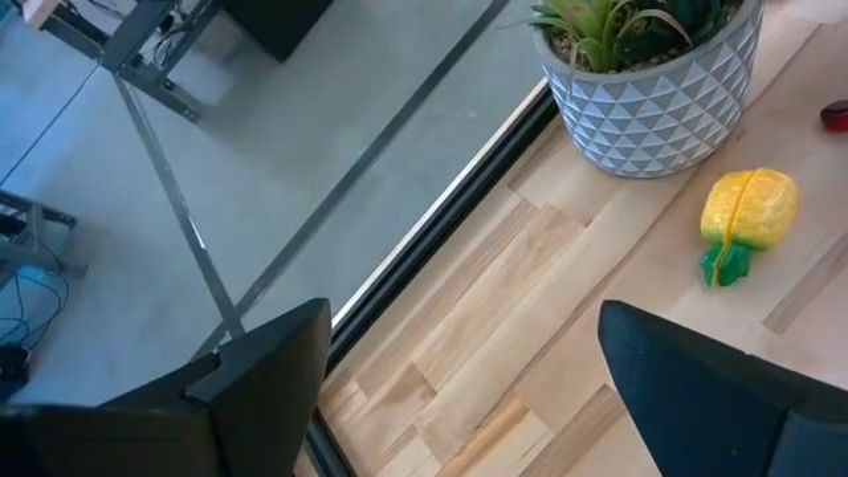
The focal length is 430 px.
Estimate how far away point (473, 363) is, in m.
0.360
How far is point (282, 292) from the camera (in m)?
1.734
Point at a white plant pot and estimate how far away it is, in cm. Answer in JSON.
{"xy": [652, 117], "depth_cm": 27.2}
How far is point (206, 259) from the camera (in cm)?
208.3
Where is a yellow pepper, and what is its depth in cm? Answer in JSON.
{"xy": [751, 200], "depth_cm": 26.7}
